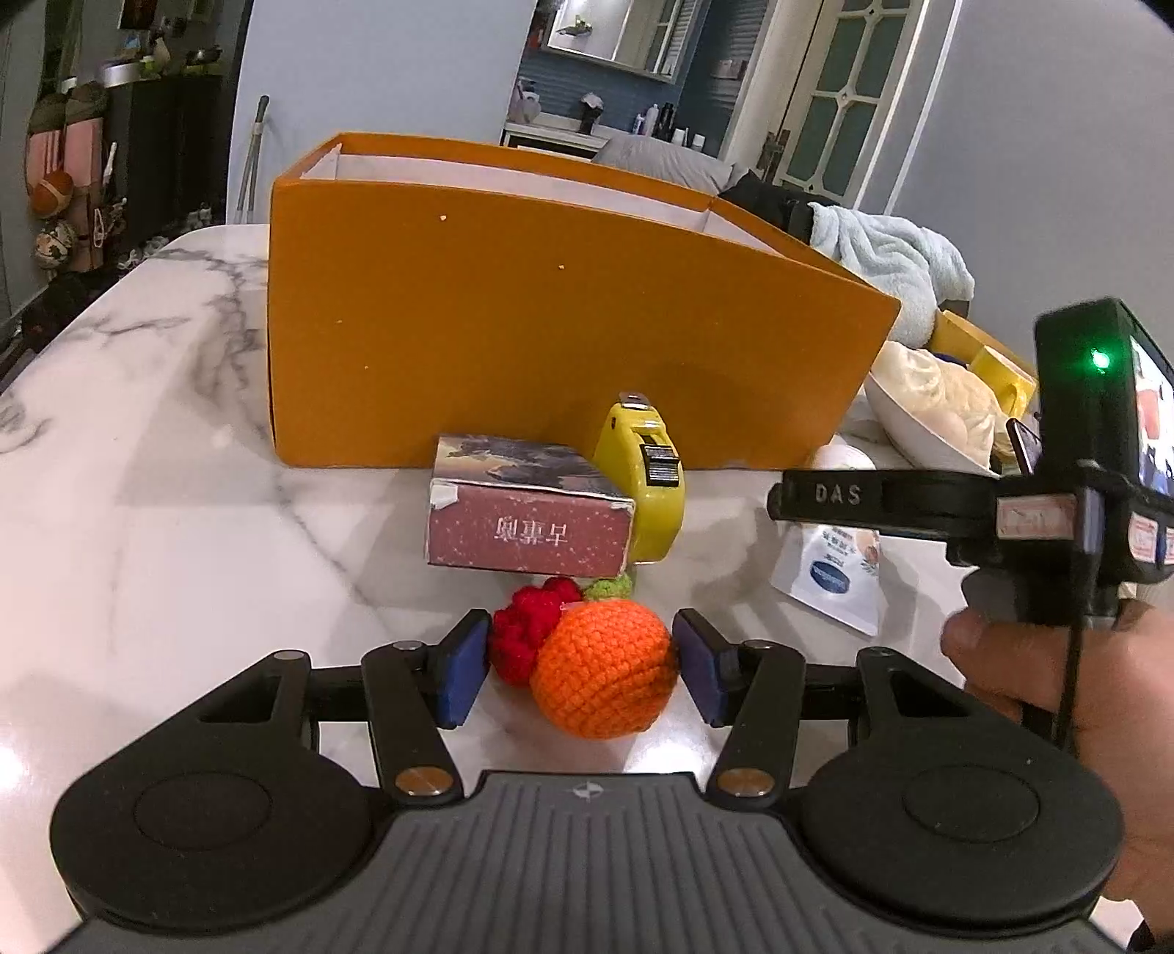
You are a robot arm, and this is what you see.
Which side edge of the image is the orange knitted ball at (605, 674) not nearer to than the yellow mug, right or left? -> right
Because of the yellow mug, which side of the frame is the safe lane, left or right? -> left
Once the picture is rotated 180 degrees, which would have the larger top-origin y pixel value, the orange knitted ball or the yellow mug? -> the yellow mug
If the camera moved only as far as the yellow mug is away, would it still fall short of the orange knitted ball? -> no
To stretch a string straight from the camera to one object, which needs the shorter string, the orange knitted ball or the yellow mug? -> the orange knitted ball
